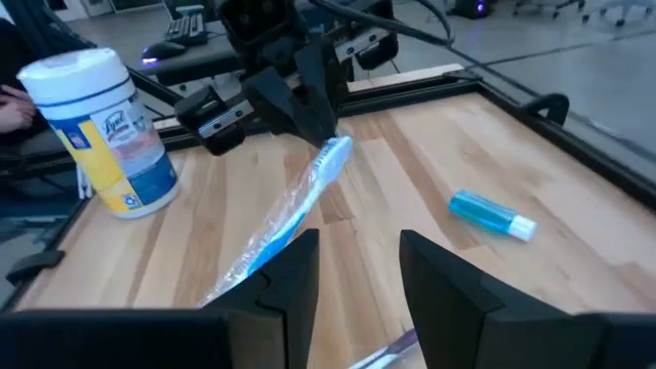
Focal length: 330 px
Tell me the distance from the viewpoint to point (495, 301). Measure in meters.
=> I'd estimate 0.061 m.
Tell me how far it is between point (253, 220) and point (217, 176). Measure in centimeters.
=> I'd say 14.6 cm.
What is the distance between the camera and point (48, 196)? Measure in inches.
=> The depth is 44.4 in.
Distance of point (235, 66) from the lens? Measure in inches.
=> That's 38.7 in.
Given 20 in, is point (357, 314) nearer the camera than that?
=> Yes.
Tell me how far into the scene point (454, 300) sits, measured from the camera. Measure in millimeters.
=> Estimated at 68 mm.
